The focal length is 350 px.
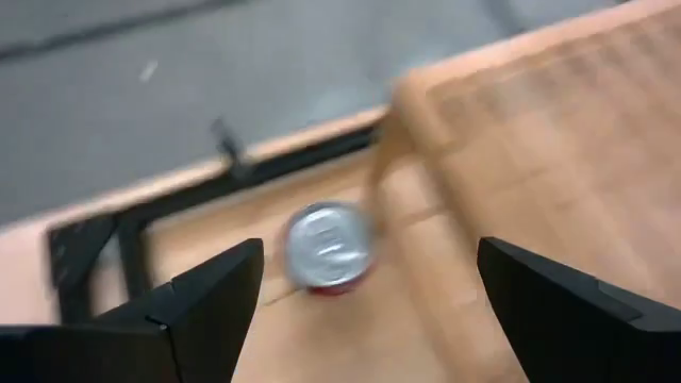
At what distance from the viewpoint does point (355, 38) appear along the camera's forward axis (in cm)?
152.7

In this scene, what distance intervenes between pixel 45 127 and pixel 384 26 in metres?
1.440

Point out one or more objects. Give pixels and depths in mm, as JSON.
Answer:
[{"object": "can", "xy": [329, 247], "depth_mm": 214}]

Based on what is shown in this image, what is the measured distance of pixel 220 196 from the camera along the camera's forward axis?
34.3 cm

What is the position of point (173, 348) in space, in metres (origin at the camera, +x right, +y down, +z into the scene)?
(-0.030, 0.027, 0.060)

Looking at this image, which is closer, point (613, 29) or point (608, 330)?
point (608, 330)

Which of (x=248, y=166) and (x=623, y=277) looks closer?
(x=623, y=277)

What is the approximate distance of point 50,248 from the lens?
30.3 cm

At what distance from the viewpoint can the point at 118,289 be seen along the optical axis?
0.992 feet

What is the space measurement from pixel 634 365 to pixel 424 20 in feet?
5.809

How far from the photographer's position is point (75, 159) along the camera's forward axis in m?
1.252

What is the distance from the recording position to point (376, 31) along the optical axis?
5.078 ft

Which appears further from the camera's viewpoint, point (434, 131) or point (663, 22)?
point (663, 22)

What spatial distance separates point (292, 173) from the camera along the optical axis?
0.359 m

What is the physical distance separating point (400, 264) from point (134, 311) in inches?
11.52

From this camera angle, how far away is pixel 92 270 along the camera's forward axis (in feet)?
0.993

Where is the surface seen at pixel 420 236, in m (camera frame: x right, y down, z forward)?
(0.078, 0.043, 0.346)

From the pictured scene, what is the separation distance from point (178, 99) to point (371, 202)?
50.47 inches
